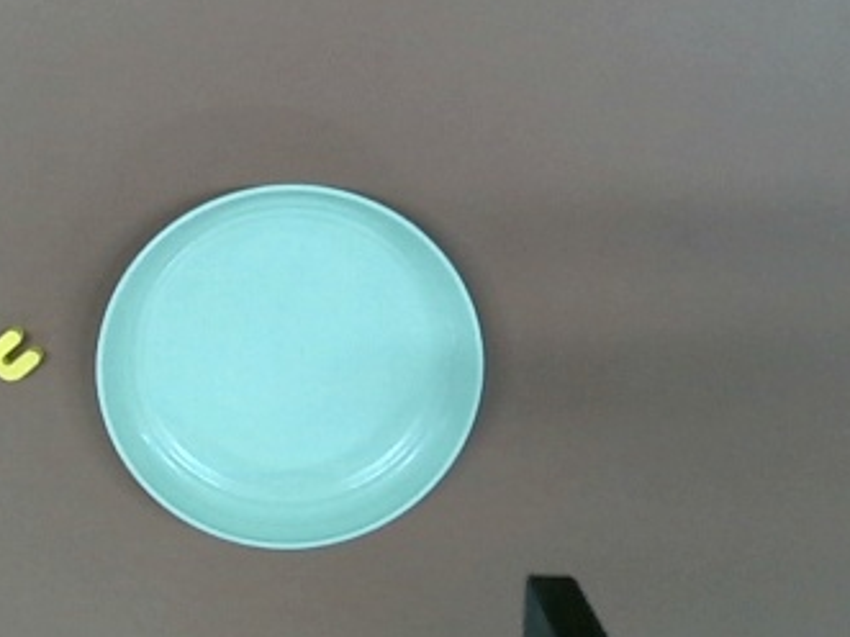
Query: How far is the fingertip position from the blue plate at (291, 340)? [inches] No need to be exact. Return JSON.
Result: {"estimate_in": 14}
